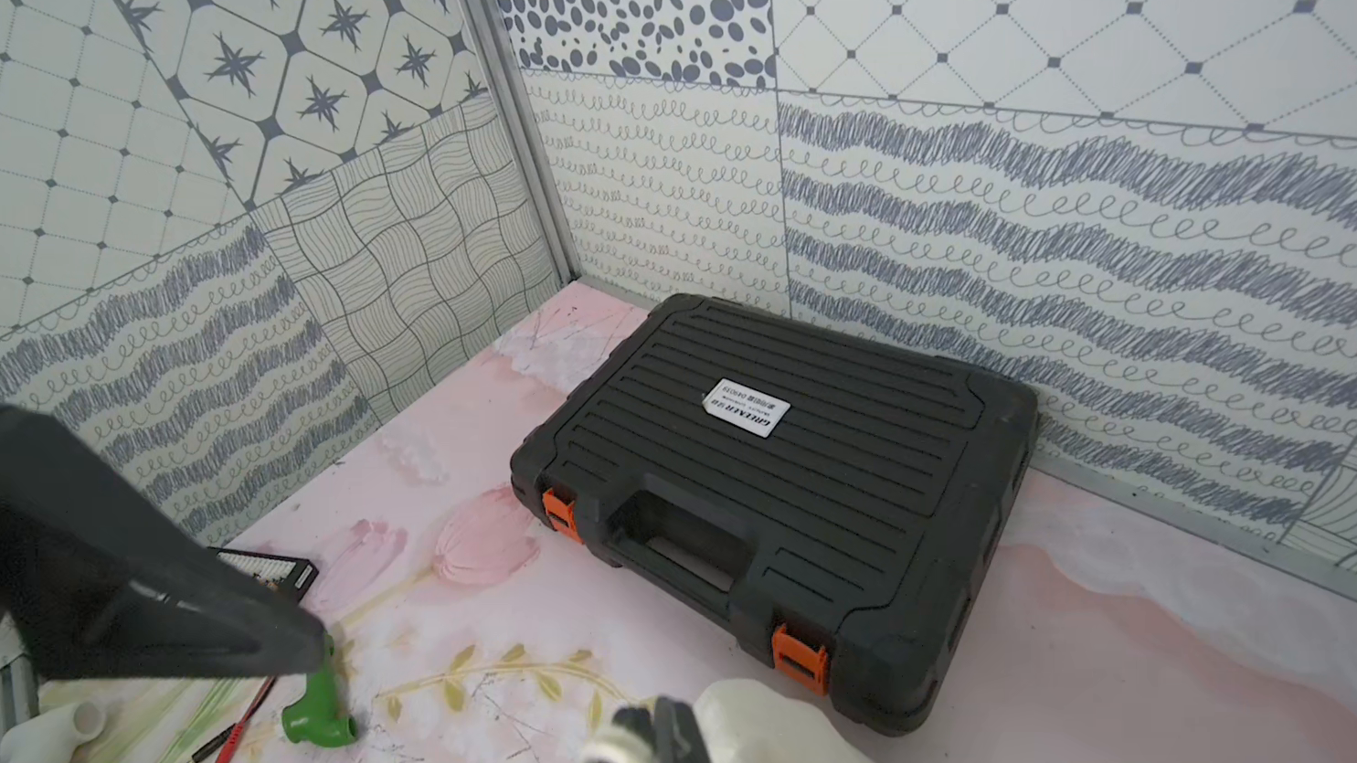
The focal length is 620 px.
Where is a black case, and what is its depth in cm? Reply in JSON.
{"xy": [821, 534], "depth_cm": 42.9}
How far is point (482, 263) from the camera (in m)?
0.85
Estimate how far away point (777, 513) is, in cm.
44.8
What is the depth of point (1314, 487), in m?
0.41
